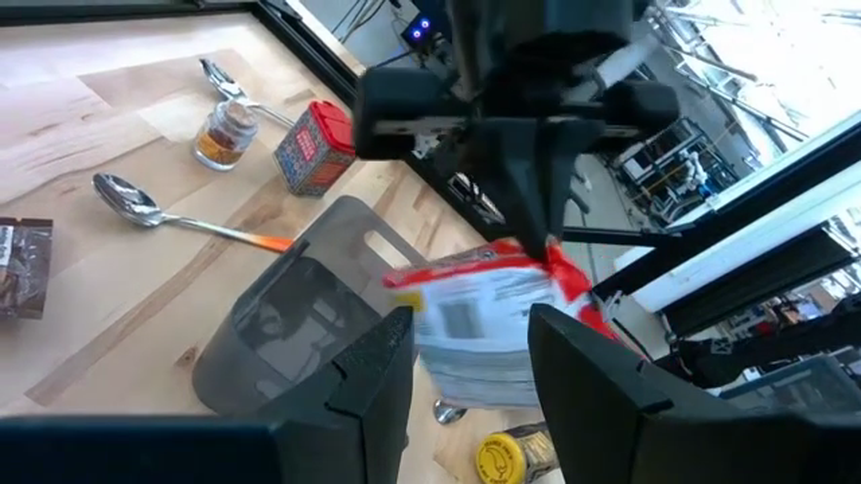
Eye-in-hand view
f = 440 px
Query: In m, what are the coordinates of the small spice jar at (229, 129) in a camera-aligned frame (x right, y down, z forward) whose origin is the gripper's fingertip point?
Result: (-0.192, -0.122, 0.275)
